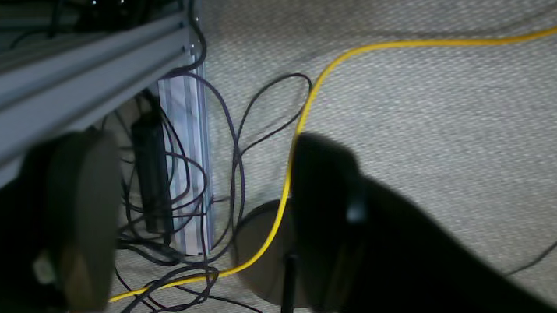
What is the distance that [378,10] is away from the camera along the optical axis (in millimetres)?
626

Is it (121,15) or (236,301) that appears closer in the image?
(121,15)

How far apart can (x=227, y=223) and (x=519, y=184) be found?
458 millimetres

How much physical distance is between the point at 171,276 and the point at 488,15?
670 mm

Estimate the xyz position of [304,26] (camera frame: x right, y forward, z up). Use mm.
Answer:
(32, 638, 184)

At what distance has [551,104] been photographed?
65.9 centimetres

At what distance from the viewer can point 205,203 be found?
74.3 cm

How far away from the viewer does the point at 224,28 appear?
2.116ft

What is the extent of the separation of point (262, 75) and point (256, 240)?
0.294m

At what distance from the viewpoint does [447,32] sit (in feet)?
2.075

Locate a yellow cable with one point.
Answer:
(404, 43)

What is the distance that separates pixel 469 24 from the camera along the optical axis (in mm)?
627

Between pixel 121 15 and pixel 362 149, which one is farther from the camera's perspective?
pixel 362 149

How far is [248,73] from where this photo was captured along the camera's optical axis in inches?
26.31

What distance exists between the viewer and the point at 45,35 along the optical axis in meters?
0.665

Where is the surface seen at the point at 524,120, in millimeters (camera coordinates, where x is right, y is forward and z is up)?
(336, 669, 48)

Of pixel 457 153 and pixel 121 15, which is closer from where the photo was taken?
pixel 121 15

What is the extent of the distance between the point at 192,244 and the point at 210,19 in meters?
0.394
